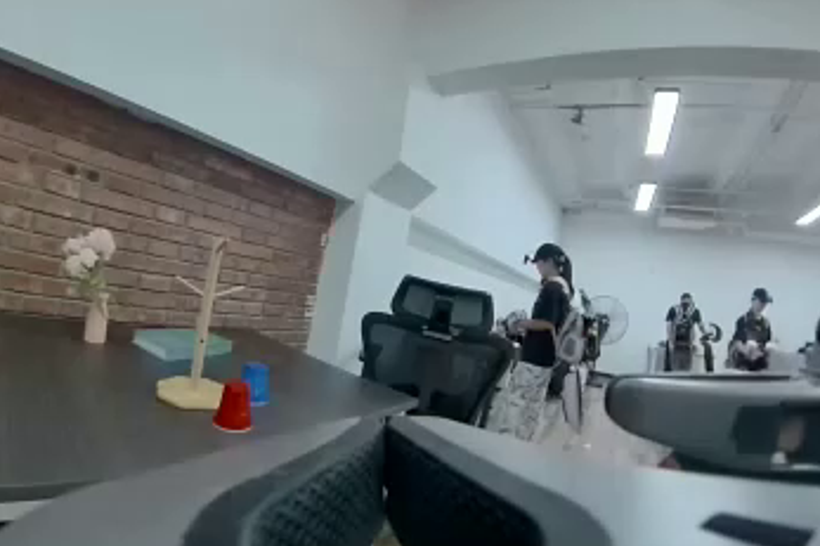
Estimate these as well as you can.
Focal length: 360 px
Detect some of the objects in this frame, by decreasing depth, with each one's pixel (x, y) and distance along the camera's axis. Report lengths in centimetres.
black office chair: [438, 346], 113.3 cm
teal book: [164, 343], 86.1 cm
flower vase: [98, 310], 78.6 cm
blue cup: [256, 374], 72.3 cm
red cup: [232, 414], 57.5 cm

